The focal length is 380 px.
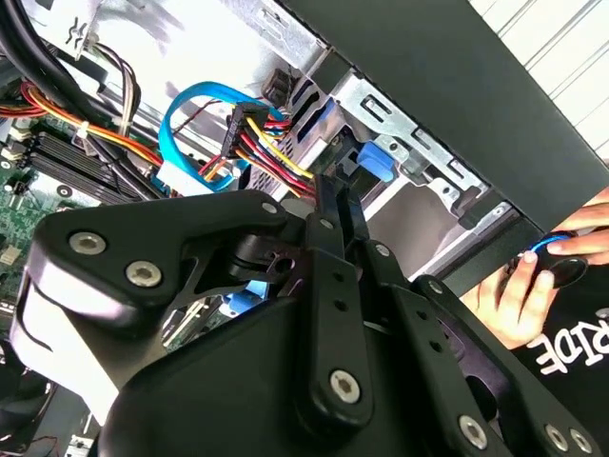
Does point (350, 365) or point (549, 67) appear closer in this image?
point (350, 365)

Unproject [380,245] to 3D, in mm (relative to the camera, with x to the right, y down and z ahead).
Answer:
(27, 7, 134)

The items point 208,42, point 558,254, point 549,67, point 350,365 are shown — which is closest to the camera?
point 350,365

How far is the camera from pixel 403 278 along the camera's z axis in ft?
0.377

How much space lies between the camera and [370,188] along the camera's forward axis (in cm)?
17.5

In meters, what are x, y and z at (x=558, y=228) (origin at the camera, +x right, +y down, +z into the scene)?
(0.252, 0.003, 0.369)

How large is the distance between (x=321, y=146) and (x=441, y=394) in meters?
0.119

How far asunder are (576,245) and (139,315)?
1.357ft

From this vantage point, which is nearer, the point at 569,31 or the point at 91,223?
the point at 91,223

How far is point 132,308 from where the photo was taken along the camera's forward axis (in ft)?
0.214

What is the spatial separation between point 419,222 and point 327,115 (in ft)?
0.305

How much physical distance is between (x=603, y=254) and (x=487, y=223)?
278 millimetres

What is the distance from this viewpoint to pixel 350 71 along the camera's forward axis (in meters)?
0.127

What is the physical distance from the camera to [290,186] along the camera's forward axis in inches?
6.57

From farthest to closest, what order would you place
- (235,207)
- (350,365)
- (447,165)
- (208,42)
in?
(208,42) > (447,165) > (235,207) > (350,365)

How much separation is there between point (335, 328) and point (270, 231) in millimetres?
45

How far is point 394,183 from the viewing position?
17.3 centimetres

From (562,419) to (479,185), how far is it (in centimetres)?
9.9

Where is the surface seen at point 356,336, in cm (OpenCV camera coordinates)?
(1.1, 2.2, 7.6)

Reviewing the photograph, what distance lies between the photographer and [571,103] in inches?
12.55

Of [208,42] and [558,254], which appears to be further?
[558,254]

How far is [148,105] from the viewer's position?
29.4 cm

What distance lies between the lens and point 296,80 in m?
0.260
